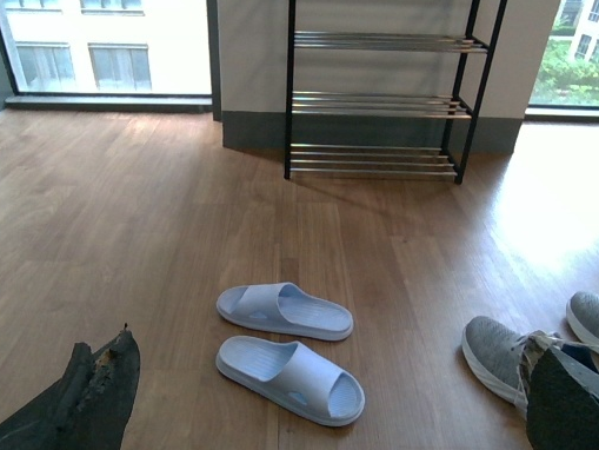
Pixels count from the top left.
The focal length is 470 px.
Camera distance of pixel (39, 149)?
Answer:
About 148.8 centimeters
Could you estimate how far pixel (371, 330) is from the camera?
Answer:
About 80.6 centimeters
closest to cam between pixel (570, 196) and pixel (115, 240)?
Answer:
Pixel (115, 240)
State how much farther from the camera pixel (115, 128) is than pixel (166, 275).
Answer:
About 74.2 centimeters
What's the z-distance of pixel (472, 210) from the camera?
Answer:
About 117.8 centimeters
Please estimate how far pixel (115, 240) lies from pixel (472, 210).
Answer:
About 85.2 centimeters
